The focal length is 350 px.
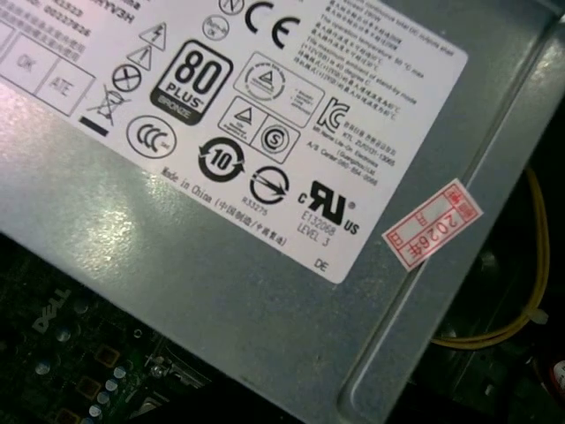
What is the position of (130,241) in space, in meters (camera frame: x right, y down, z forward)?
(-0.023, 0.004, 0.052)

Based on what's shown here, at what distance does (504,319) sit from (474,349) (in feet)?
0.247

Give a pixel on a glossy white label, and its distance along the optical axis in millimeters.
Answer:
(265, 106), 54 millimeters

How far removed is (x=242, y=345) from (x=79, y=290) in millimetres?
174

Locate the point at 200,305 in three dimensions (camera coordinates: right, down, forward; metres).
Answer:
(-0.012, 0.013, 0.052)

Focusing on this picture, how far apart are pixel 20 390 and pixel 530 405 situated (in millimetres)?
280

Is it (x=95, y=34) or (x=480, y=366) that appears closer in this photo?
(x=95, y=34)

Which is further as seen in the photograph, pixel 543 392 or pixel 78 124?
pixel 543 392

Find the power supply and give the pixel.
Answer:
(221, 291)

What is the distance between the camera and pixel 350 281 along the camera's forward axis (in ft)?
0.172

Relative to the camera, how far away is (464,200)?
54mm

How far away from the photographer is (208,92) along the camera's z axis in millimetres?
54

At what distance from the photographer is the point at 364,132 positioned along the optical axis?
54mm

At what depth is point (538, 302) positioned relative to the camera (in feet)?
0.424

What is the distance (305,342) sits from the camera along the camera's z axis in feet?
0.169

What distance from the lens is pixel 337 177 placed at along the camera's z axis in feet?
0.176

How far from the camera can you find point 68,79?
0.175 feet

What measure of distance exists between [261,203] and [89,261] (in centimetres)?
2.7
